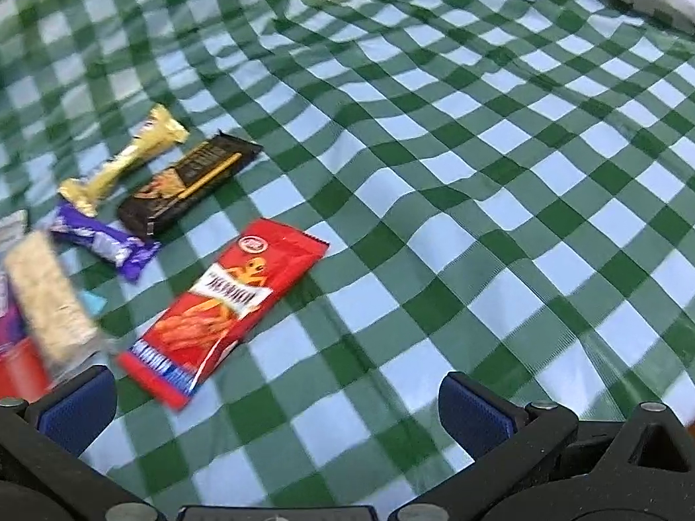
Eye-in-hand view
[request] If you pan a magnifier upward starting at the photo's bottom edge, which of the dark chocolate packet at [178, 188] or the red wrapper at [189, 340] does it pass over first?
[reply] The red wrapper
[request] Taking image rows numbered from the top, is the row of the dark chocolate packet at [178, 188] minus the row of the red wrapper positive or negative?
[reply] Negative
